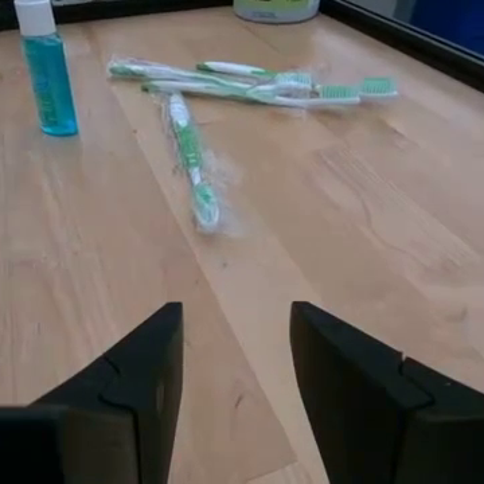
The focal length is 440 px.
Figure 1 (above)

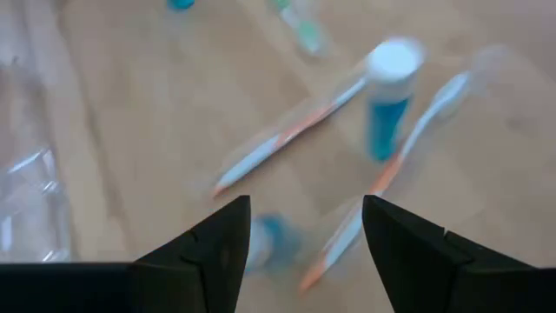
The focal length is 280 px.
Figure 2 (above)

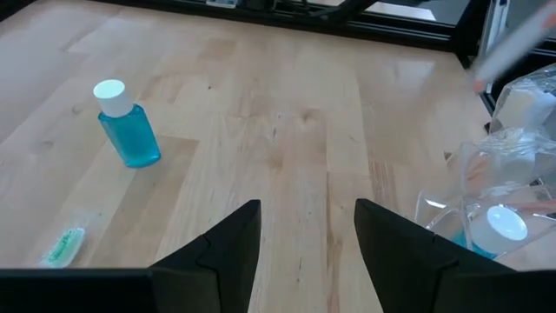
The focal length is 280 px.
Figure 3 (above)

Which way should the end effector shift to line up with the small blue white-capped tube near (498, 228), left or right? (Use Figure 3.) right
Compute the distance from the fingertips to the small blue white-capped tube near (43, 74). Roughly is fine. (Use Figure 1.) 0.26 meters
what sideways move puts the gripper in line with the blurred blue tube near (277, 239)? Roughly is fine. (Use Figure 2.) left: 0.01 meters
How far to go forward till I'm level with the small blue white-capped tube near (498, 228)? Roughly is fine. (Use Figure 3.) 0.04 meters
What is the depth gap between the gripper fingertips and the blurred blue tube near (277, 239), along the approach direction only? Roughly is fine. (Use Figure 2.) 0.07 meters
